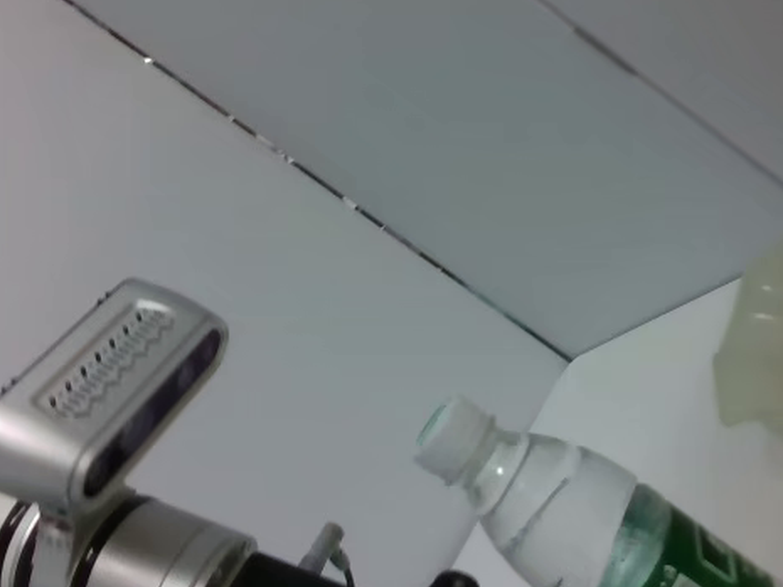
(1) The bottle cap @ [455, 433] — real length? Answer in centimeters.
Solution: 3.1 centimeters or so.
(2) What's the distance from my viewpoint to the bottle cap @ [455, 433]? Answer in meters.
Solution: 0.394 meters or so.
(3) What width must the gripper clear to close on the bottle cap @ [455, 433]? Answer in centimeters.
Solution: 2.2 centimeters or so.
